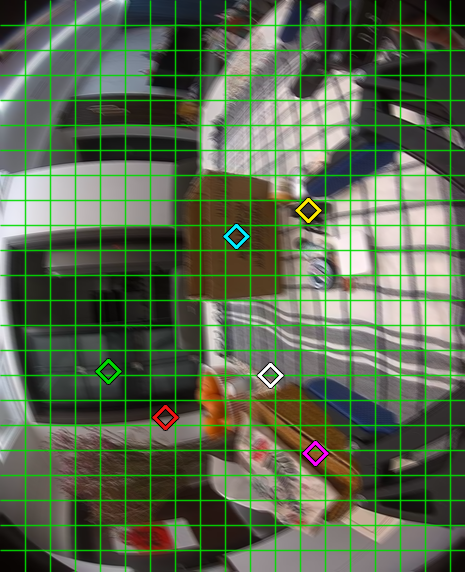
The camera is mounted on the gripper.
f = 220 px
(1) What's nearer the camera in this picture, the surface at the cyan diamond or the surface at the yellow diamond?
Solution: The surface at the yellow diamond.
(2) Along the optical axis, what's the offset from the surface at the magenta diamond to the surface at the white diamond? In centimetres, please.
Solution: Approx. 25.4 centimetres.
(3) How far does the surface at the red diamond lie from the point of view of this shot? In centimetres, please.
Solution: Approx. 154.8 centimetres.
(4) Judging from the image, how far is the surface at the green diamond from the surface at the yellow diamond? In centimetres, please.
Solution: Approx. 182.9 centimetres.
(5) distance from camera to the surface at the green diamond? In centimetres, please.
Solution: Approx. 144.8 centimetres.
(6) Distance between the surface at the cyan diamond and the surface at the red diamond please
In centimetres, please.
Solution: Approx. 179.0 centimetres.
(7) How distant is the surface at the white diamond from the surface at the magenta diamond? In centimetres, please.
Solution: Approx. 25.6 centimetres.
